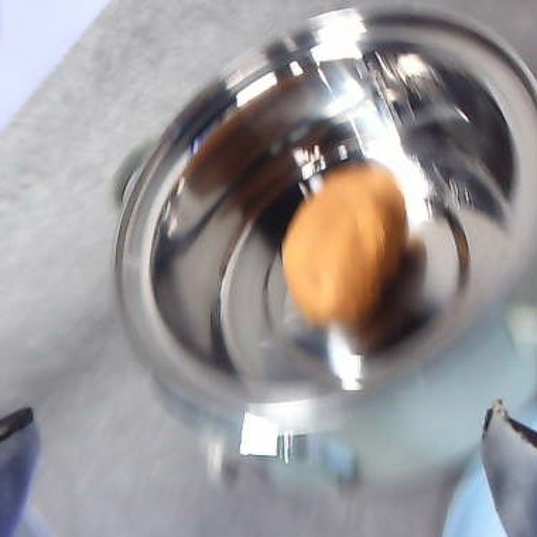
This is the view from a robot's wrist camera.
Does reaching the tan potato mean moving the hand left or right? right
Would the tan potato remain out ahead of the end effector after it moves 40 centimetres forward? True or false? false
